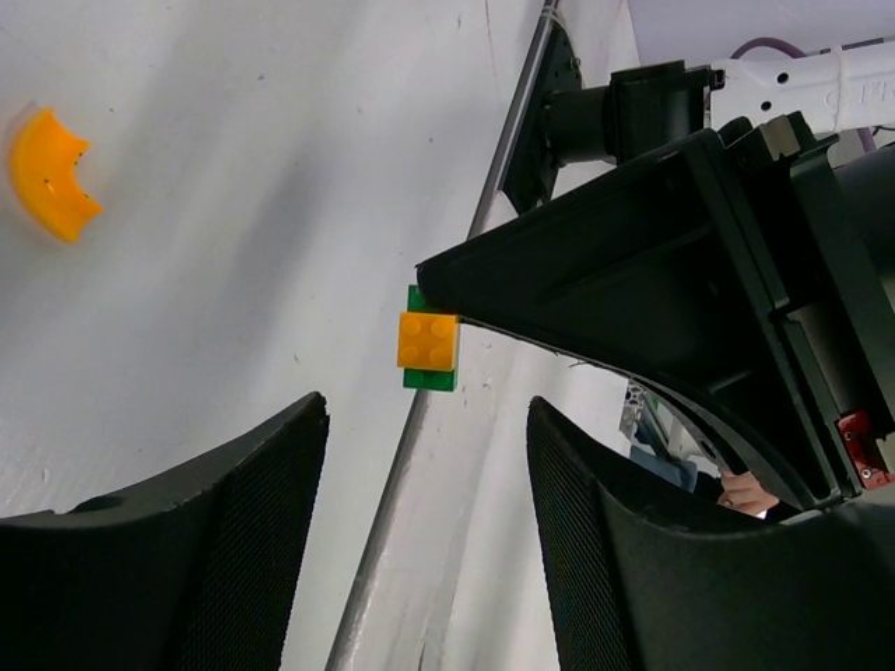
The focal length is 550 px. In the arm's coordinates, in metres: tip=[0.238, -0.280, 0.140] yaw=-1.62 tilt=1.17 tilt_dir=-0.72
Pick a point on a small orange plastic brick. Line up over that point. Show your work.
Small orange plastic brick: at (427, 338)
Where the gripper would land: (163, 365)
Gap right in the image ≈ 0.006 m
Gap up in the image ≈ 0.017 m
Image right, in the arm's axes = (cos(yaw), sin(yaw)) = (cos(-1.62), sin(-1.62)) = (-0.049, -0.999)
Image up, in the arm's axes = (-sin(yaw), cos(yaw)) = (0.999, -0.049)
Move = gap right × image right + gap up × image up = 0.006 × (-0.049, -0.999) + 0.017 × (0.999, -0.049) = (0.017, -0.007) m
Target = tip + move = (0.238, -0.280) + (0.017, -0.007) = (0.255, -0.287) m
Distance to move = √(0.017² + (-0.007)²) = 0.018 m
Lined up before moving (within 0.02 m)? 0.018 < 0.02, so yes
